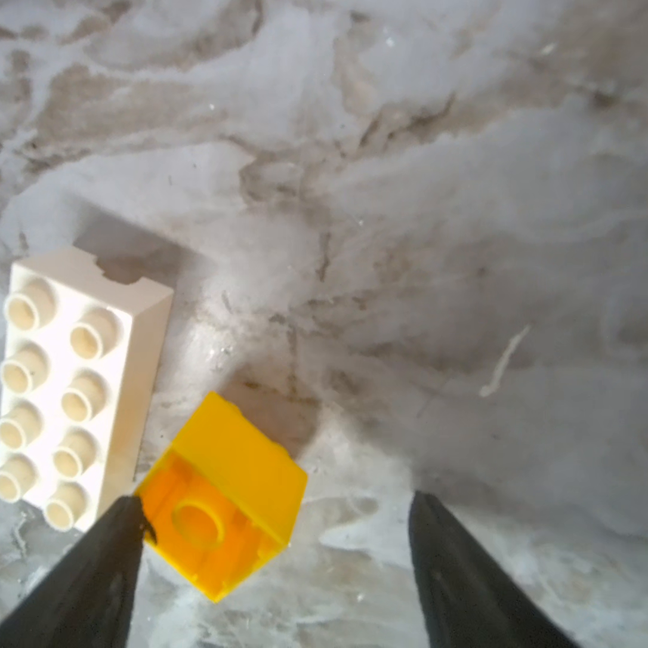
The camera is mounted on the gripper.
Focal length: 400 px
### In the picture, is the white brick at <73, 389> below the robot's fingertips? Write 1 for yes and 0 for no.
0

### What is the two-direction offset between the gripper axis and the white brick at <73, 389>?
4.7 centimetres to the left, 2.8 centimetres up

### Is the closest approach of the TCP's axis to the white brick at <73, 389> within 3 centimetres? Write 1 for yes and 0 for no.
0

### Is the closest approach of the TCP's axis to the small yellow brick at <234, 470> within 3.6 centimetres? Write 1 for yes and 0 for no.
1

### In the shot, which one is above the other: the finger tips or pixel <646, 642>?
the finger tips

